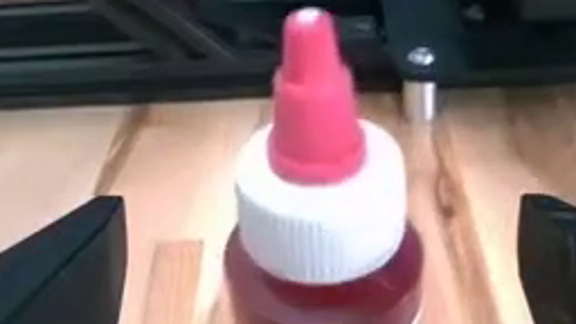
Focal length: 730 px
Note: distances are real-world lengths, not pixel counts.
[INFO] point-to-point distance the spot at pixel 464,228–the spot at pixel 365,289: 0.128m
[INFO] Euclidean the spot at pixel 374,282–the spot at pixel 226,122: 0.184m
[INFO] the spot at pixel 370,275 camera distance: 0.116m
